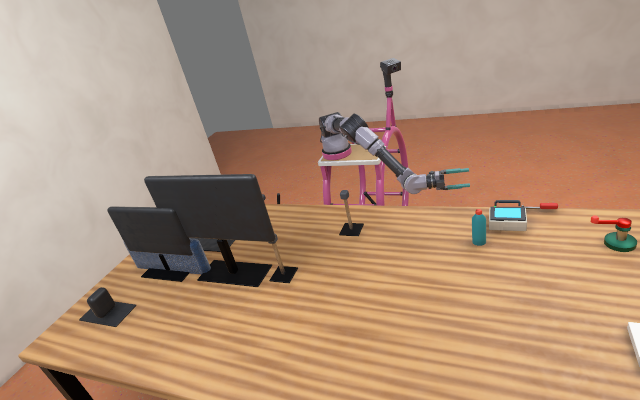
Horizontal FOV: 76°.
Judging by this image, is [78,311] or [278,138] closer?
[78,311]

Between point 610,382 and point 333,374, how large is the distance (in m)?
0.85

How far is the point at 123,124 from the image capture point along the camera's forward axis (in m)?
3.70

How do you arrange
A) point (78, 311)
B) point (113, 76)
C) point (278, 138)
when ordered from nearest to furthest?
point (78, 311) < point (113, 76) < point (278, 138)

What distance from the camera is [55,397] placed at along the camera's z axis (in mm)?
2615

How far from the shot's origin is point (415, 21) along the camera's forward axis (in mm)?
4807

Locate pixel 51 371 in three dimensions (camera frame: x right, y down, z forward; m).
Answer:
(-1.230, 0.786, 1.871)

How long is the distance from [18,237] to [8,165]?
508 millimetres

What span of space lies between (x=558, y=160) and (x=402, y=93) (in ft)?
7.06

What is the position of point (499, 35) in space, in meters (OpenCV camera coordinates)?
(2.017, -1.849, 4.591)

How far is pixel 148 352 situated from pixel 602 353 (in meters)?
1.67

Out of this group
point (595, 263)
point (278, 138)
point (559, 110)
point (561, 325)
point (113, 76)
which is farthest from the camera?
point (278, 138)

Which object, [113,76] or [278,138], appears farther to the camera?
[278,138]

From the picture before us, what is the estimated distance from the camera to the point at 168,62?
4.20m

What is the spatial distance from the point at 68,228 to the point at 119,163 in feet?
2.38

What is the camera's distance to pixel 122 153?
3689 mm

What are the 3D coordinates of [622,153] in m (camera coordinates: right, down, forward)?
(2.732, -0.420, 3.689)

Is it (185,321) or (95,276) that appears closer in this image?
(185,321)

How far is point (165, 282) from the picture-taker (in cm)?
210.3

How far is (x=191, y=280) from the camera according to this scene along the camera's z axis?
6.798ft

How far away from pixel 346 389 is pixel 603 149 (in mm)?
3705

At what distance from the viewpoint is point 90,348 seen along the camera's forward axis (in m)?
1.80

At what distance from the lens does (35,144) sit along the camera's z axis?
2990 millimetres
